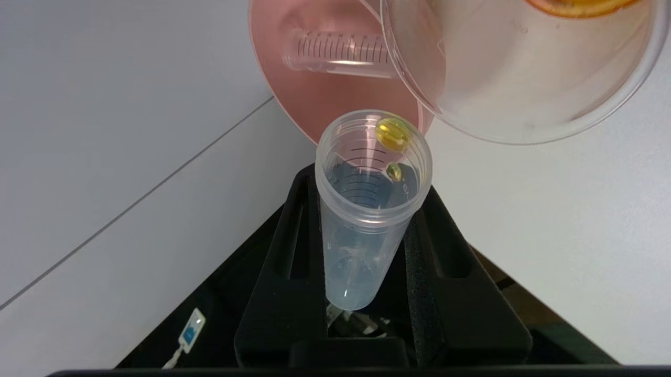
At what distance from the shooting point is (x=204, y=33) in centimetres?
29.6

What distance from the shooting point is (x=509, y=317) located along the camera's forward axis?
6.8 cm

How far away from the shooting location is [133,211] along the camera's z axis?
37.3 cm

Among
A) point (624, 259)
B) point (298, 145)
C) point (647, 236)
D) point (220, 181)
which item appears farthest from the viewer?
point (298, 145)

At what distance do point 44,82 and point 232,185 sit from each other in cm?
31.0

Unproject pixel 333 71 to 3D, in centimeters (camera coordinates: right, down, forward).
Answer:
(0.1, -8.5, 25.1)

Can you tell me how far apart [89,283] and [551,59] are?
0.492m

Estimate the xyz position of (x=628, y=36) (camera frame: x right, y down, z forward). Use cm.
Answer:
(14.5, -7.3, 16.4)

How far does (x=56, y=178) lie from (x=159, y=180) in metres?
0.106

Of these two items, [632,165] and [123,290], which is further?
[123,290]

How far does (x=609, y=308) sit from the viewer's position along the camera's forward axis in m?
0.302

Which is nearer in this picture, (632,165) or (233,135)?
(632,165)

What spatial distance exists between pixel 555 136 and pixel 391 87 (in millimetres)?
183

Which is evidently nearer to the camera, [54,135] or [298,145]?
[54,135]

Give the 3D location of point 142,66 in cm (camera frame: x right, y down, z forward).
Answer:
(-15.2, -9.6, 26.9)

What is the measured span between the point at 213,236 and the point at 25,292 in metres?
0.271

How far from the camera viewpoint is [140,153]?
327 mm

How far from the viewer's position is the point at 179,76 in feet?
1.002

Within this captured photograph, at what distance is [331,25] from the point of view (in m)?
0.259

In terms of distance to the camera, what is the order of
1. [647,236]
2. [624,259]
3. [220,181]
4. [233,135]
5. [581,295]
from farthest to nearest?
1. [220,181]
2. [233,135]
3. [581,295]
4. [624,259]
5. [647,236]

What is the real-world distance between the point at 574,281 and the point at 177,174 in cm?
42.5

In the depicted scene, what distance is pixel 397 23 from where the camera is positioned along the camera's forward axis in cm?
13.3

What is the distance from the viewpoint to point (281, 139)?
0.558 meters
